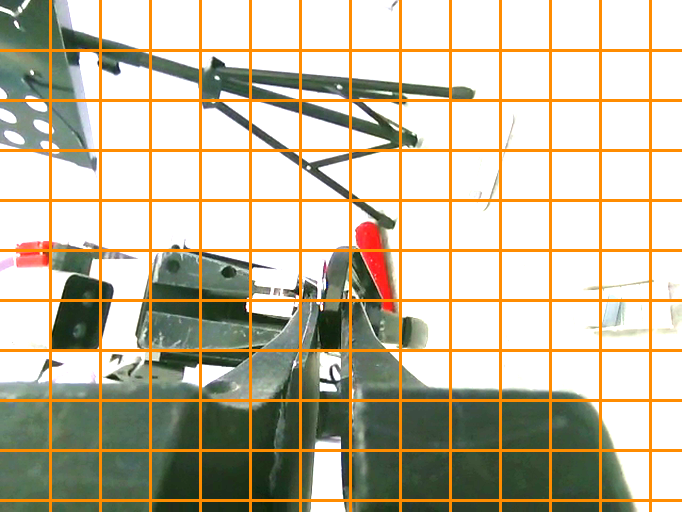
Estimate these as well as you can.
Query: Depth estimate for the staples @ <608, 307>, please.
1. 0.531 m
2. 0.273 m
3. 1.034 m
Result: 2. 0.273 m
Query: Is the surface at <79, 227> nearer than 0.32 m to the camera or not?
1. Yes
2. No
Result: 2. No
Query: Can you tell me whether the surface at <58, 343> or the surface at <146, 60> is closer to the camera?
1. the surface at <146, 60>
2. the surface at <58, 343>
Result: 2. the surface at <58, 343>
